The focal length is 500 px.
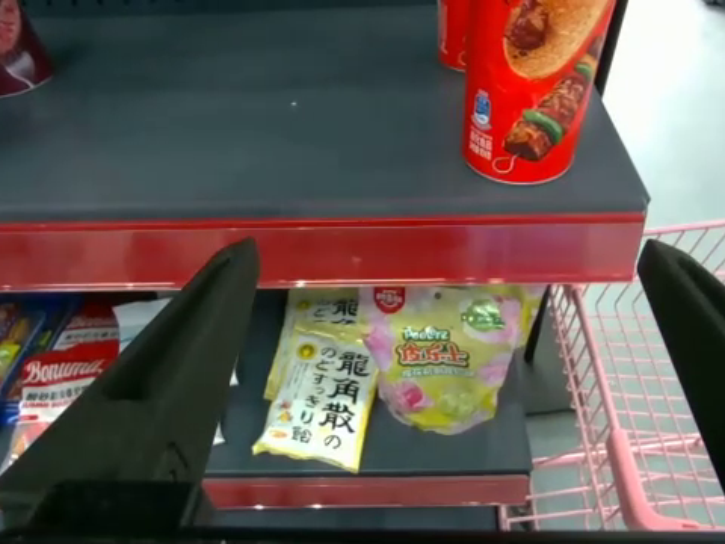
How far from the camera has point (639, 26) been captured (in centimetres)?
214.1

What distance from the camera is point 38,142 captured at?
0.344 metres

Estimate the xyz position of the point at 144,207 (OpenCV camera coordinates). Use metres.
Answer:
(-0.122, -0.036, 0.290)

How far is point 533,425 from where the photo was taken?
1065 mm

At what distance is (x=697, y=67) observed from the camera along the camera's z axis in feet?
6.295

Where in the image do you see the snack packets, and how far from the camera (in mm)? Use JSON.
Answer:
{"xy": [387, 369], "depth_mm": 569}

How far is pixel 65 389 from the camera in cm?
66.7

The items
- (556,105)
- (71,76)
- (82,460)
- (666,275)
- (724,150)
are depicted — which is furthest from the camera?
(724,150)

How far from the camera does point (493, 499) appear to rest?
58.9 cm

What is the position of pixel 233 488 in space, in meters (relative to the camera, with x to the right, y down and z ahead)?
(-0.155, 0.263, 0.610)

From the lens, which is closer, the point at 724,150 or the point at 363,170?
the point at 363,170

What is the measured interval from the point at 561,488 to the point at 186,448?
101.9cm

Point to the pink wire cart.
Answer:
[626, 472]

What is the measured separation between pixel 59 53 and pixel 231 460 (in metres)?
0.457

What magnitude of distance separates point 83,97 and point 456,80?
27.7 centimetres

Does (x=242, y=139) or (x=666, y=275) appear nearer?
(x=666, y=275)

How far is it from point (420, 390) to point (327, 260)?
1.089 ft

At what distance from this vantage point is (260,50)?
419 mm

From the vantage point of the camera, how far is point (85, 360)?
68.2 centimetres
